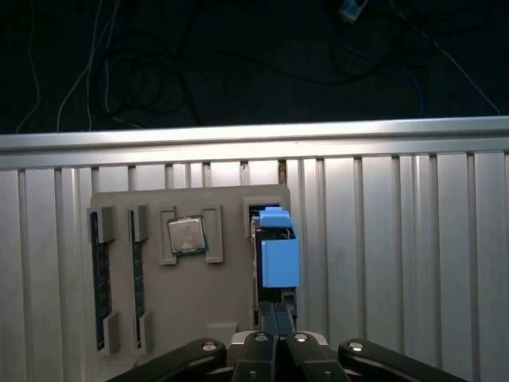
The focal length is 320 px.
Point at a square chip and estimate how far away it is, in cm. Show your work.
Location: (188, 239)
Edge pixels: (184, 217), (190, 253)
Size in pixels = √((190 - 184)² + (253 - 217)²) = 36 px
True size ≈ 3.7 cm
Distance from the camera = focal length × true size / size in pixels = 320 × 3.7 / 36 = 32.9 cm
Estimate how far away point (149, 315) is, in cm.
31.9
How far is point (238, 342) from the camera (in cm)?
11.4
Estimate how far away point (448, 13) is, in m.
1.135
